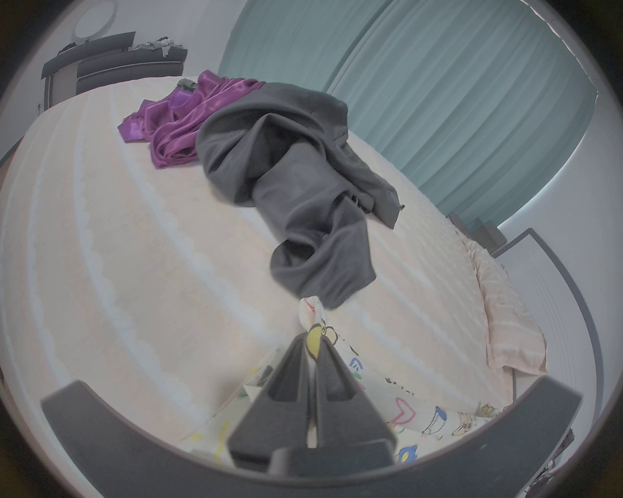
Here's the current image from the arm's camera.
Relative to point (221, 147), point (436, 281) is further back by 164 mm.
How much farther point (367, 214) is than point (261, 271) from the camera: 160 mm.
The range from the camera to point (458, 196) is 1027 mm.
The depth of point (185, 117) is 147 mm.
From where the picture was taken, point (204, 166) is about 141 mm away.
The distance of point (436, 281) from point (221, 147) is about 426 mm.
